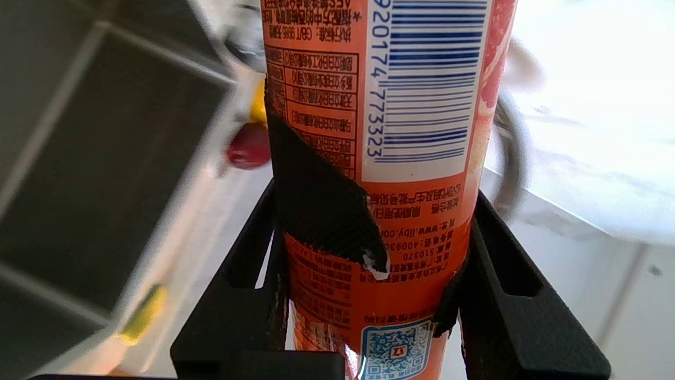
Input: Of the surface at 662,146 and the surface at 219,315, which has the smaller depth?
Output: surface at 219,315
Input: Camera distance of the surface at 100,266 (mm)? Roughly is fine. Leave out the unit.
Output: 505
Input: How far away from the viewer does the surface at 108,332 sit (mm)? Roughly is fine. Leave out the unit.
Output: 511
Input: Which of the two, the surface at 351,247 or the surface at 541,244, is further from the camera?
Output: surface at 541,244
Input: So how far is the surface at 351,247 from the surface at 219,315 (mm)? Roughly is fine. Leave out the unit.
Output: 32
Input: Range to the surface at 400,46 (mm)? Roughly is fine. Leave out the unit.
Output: 67
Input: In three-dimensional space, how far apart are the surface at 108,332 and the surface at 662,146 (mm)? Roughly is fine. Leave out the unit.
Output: 741
